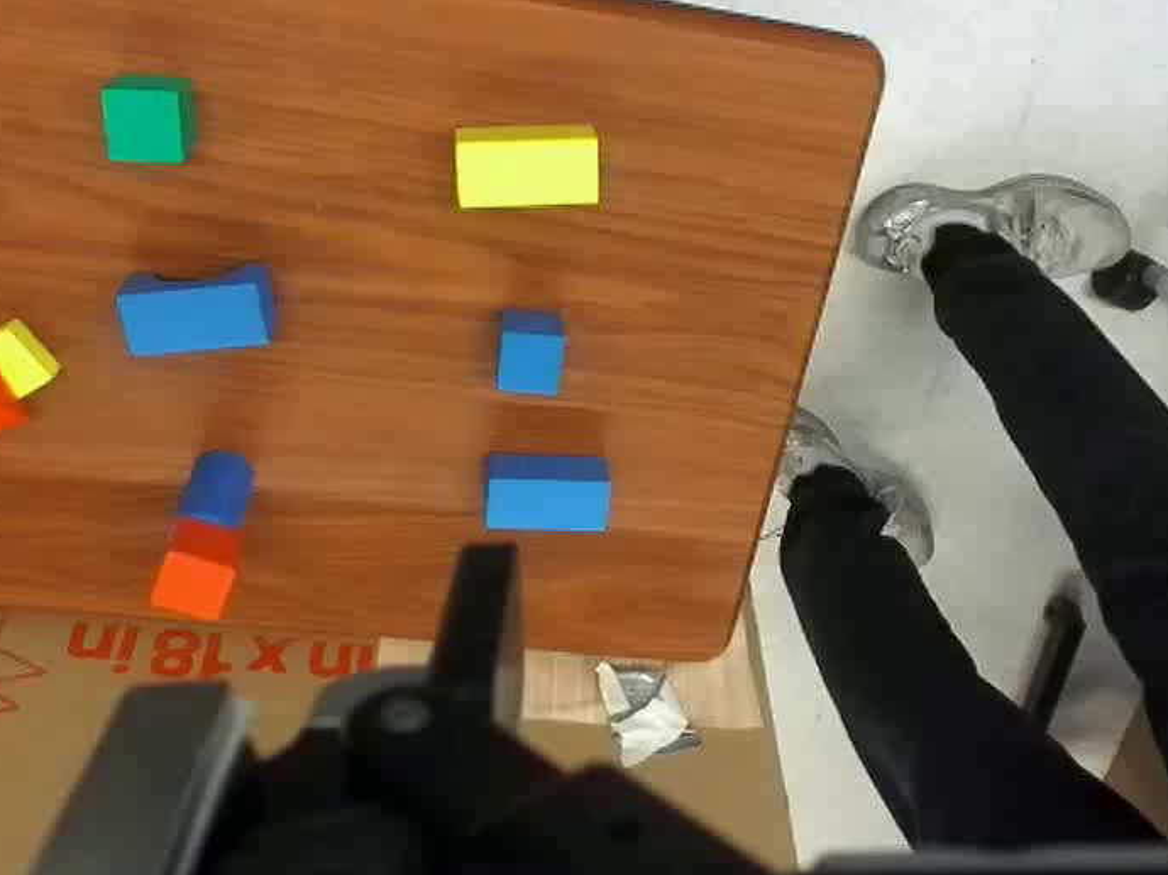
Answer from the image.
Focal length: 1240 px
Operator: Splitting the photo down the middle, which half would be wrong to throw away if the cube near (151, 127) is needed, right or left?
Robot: left
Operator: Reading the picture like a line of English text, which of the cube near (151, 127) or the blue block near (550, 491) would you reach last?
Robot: the blue block
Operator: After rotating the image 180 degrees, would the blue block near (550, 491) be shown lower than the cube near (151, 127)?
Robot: no
